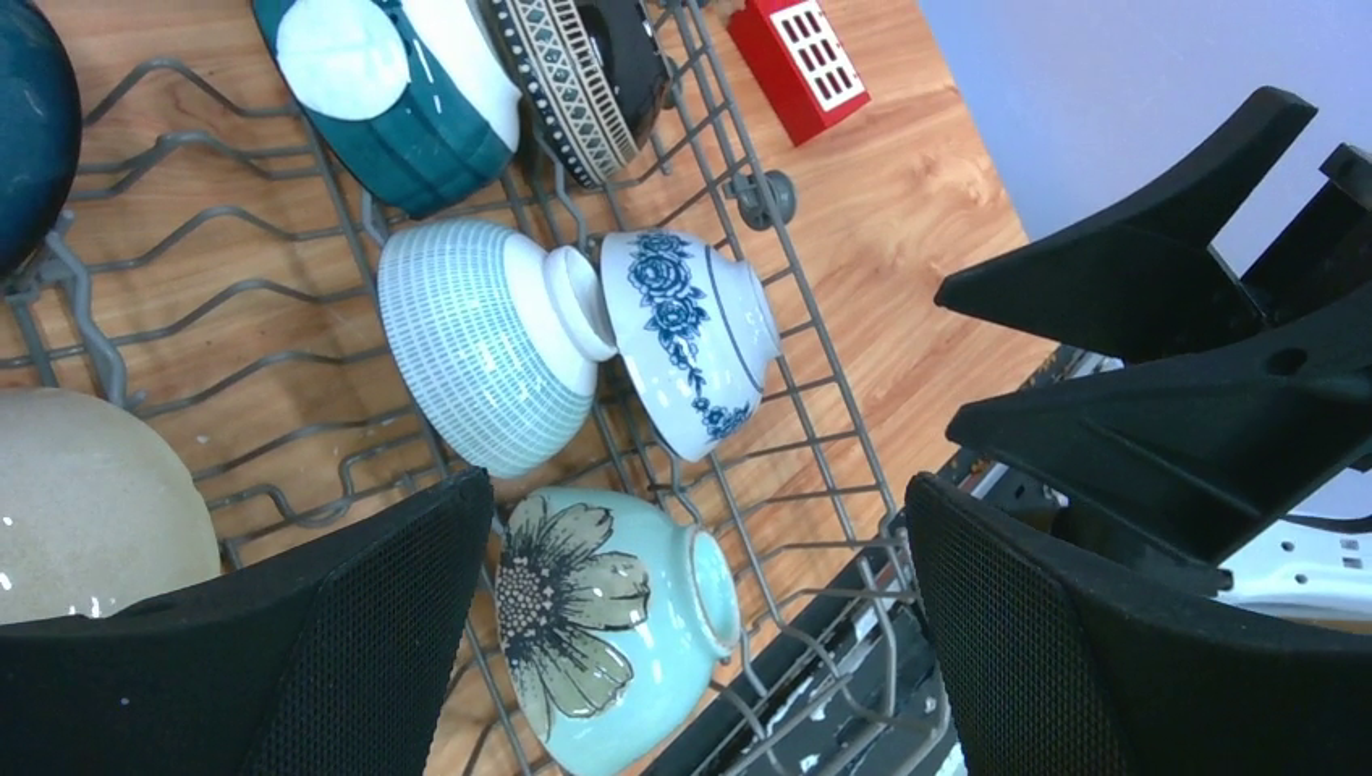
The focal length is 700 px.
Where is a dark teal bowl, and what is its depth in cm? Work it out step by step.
Location: (421, 154)
Edge pixels: (343, 163), (450, 81)
Size in pixels = sqrt((450 - 343)^2 + (163 - 81)^2) = 135 px
Actual size ≈ 4.9 cm
Distance = focal length * actual size / size in pixels = 700 * 4.9 / 135 = 25.4 cm
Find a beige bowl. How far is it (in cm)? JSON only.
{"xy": [107, 532], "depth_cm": 18.6}
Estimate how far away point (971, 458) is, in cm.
55.0
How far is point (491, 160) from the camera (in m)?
0.282
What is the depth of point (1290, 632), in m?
0.065
